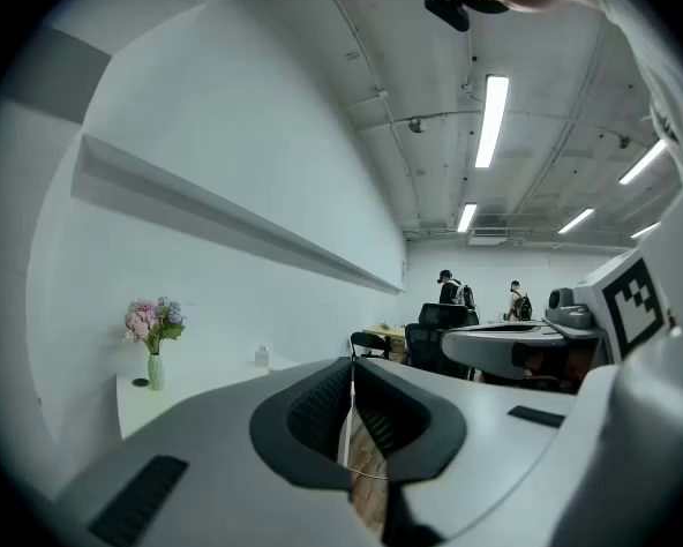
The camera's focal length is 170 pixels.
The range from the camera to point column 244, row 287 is 2.9 feet.
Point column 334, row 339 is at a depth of 5.5 feet.
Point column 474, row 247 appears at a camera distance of 13.5 feet.
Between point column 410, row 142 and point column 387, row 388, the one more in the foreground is point column 387, row 388.
